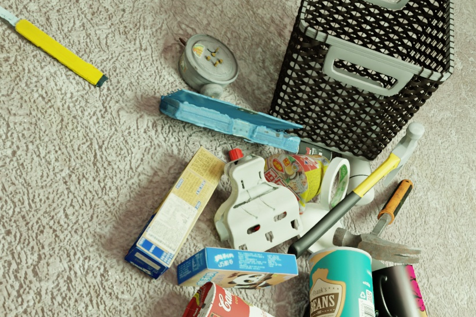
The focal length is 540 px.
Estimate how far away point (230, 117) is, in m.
0.855
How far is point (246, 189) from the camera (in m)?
0.873
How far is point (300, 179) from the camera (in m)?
0.867
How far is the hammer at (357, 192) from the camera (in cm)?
90.5
